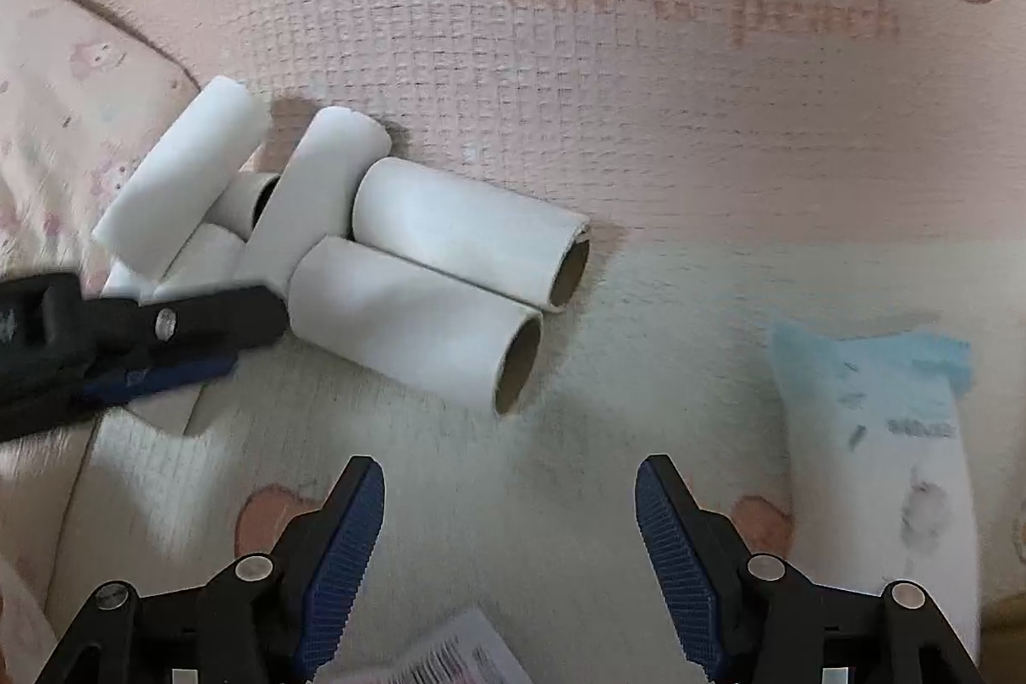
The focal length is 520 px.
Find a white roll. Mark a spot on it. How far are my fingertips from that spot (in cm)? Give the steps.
Where the fingertips would meet: pixel (512, 473), depth ~ 12.9 cm
White roll: pixel (463, 343), depth ~ 17.2 cm
Forward = object depth - fingertip depth = 17.2 - 12.9 = 4.3 cm
Right of the fingertips ~ -1.6 cm
Down from the fingertips ~ -3.2 cm
Straight-line distance = sqrt(forward**2 + right**2 + down**2) = sqrt(4.3**2 + (-1.6)**2 + (-3.2)**2) = 5.6 cm
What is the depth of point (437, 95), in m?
0.238
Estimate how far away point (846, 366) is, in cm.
14.4
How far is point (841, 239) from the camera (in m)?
0.219
